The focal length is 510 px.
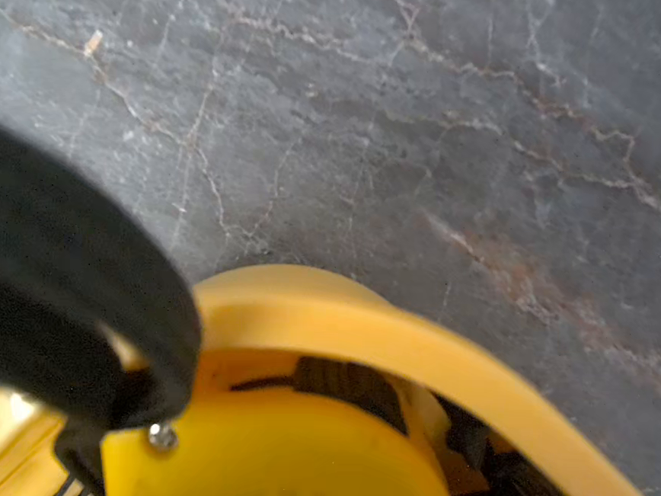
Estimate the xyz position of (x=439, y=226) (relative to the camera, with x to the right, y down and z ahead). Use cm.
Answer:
(2.5, -0.5, 12.5)

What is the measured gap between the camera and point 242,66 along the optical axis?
0.381ft

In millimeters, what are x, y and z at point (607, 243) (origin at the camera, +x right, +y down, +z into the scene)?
(65, -1, 129)

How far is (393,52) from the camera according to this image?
0.387 ft

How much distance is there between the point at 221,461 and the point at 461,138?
8.5 cm

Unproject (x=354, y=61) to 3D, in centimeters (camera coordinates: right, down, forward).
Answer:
(0.5, -3.9, 11.8)

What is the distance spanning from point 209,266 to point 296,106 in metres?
0.041

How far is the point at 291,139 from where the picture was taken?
0.119m

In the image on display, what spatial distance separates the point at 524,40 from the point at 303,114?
0.166 feet

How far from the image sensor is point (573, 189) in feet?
0.413

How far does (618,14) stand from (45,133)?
0.131 meters

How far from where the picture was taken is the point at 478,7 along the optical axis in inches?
4.63

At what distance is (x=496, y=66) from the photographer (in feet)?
0.393

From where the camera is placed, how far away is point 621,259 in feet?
0.425

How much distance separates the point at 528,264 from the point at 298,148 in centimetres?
6.1

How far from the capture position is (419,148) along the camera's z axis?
0.122 metres

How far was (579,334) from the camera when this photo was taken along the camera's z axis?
5.21 inches

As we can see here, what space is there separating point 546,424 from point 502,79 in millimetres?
81
